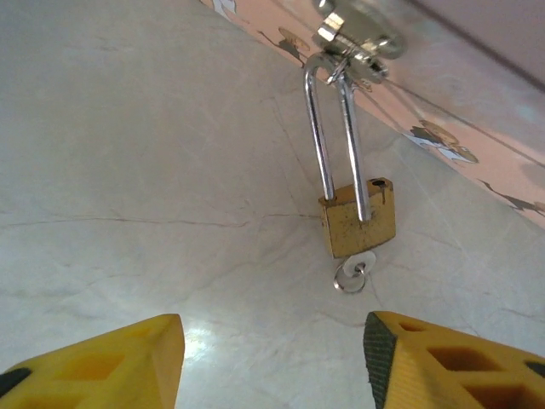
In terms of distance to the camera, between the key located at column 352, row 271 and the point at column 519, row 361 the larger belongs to the key located at column 352, row 271.
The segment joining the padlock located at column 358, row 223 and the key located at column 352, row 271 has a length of 3.0 cm.
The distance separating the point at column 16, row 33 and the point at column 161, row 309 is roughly 15.0 cm.
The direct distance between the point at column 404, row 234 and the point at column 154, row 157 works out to 12.0 cm.
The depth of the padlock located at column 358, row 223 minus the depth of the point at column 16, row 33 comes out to -2.6 cm.
